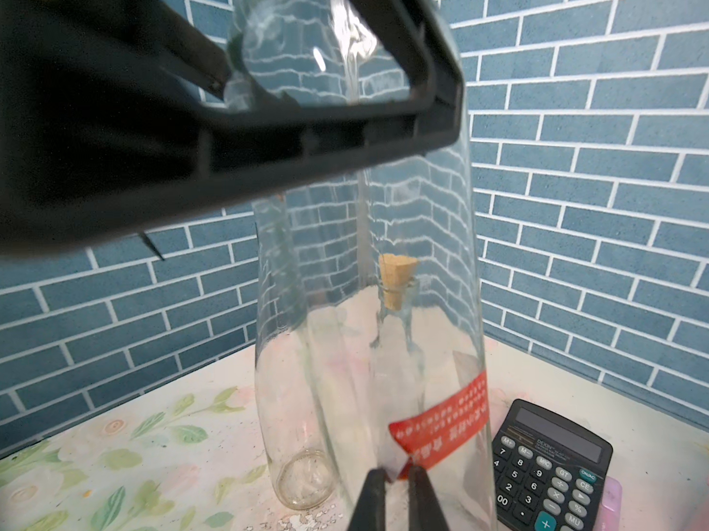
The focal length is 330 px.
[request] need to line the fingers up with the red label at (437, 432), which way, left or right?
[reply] Right
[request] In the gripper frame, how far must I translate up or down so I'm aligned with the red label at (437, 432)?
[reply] Up by 1.0 centimeters
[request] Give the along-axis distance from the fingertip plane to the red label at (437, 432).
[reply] Approx. 0.7 centimeters
